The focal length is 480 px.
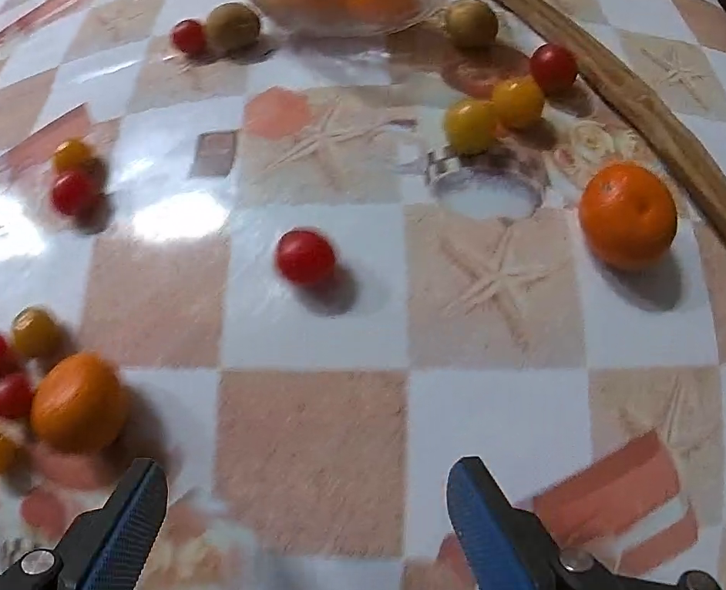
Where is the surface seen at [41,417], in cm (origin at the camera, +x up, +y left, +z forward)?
(-3.9, 10.7, 12.8)

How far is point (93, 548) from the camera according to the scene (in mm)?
67

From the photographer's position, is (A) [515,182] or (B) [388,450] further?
(A) [515,182]

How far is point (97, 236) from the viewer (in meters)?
0.18

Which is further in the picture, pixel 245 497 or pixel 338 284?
pixel 338 284

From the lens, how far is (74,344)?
0.551ft

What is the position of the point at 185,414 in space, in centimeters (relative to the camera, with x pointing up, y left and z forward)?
(-4.2, 6.3, 15.7)

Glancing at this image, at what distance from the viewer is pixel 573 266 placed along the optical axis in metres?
0.17

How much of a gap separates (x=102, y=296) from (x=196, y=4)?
0.19 m

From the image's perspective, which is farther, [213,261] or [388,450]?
[213,261]

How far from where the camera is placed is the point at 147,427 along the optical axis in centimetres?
15.6

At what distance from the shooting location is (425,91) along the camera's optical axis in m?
0.20

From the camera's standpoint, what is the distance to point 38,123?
21.3 centimetres

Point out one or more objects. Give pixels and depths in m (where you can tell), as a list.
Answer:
- curved wooden strip (702, 179)
- red tomato (306, 257): 0.156 m

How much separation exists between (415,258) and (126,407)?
0.378 feet

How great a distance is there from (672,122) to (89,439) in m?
0.27

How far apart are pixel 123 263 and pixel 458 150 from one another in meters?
0.14

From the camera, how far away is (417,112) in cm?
19.5
